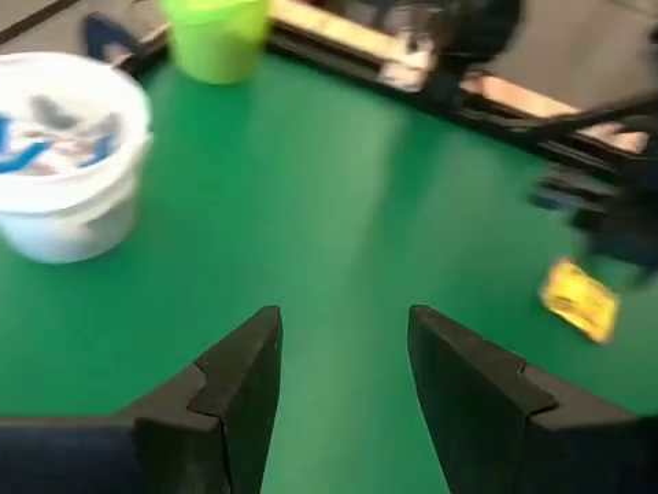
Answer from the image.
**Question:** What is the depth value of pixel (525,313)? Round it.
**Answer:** 18 in.

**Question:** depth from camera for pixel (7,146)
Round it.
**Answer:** 14 in.

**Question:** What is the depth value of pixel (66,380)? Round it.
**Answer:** 12 in.

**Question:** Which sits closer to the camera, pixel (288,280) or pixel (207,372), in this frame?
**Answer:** Pixel (207,372).

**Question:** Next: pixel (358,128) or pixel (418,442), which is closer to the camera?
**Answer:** Pixel (418,442).

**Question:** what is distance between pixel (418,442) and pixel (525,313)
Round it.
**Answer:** 7 in.

